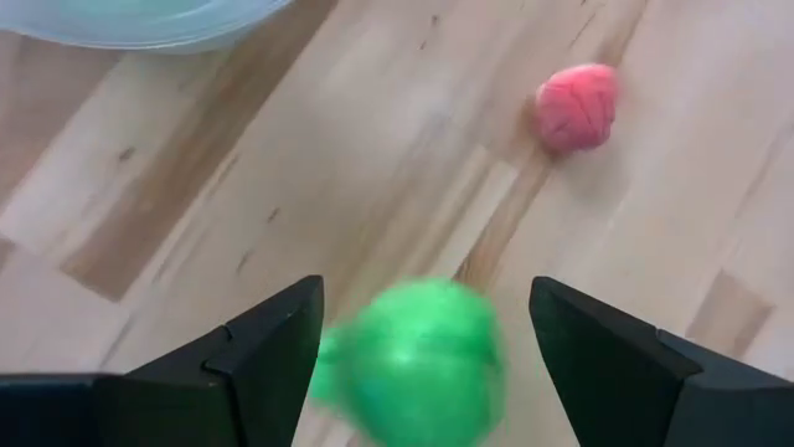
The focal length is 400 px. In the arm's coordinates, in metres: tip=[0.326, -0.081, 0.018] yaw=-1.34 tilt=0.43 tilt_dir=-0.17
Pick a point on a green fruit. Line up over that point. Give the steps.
Green fruit: at (416, 361)
Spot straight below the gripper: (420, 289)
Offset right in the image ~ -0.005 m
Offset up in the image ~ -0.017 m
Image right, in the arm's axes = (cos(yaw), sin(yaw)) = (cos(-1.34), sin(-1.34)) = (0.229, -0.973)
Image up, in the arm's axes = (-sin(yaw), cos(yaw)) = (0.973, 0.229)
Move = offset right * image right + offset up * image up = -0.005 * (0.229, -0.973) + (-0.017) * (0.973, 0.229) = (-0.018, 0.001) m
Goal = tip + move = (0.326, -0.081) + (-0.018, 0.001) = (0.308, -0.080) m
Distance to move = sqrt((-0.018)**2 + 0.001**2) = 0.018 m
Lined up to begin with (within 0.02 m)? 0.018 < 0.02, so yes
